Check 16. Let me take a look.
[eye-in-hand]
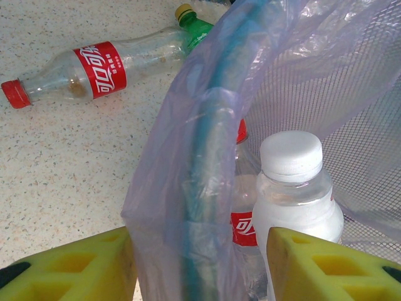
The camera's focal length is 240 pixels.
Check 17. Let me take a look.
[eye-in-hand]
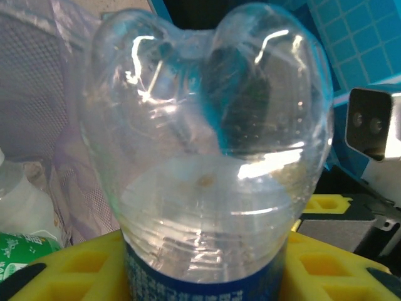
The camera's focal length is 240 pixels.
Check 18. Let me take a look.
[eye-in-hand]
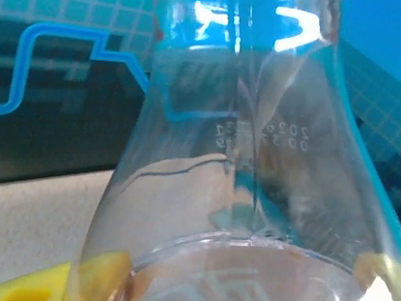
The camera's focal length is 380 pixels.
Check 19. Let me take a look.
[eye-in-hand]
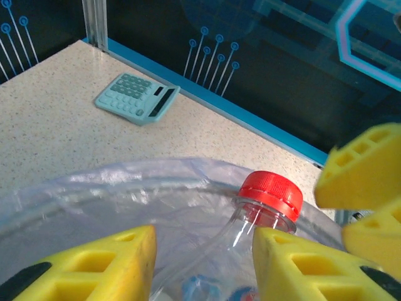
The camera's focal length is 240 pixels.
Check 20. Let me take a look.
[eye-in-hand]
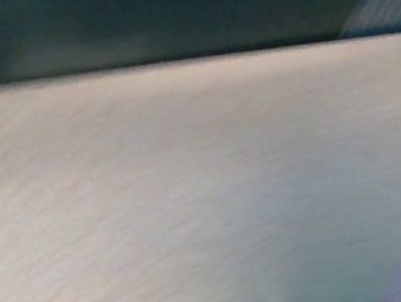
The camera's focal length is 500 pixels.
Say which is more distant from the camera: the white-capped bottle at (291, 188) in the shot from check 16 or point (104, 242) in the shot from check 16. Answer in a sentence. The more distant is the white-capped bottle at (291, 188) in the shot from check 16.
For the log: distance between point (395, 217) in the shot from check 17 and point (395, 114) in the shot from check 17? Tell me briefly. approx 5.5 centimeters
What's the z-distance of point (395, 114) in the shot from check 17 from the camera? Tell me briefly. 13.1 centimeters or so.
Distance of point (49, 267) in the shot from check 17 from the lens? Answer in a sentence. It's roughly 6.2 centimeters from the lens.
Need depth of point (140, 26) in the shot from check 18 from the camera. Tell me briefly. Approximately 59.7 centimeters.
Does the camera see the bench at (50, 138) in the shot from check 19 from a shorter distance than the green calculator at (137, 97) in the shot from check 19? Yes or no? Yes
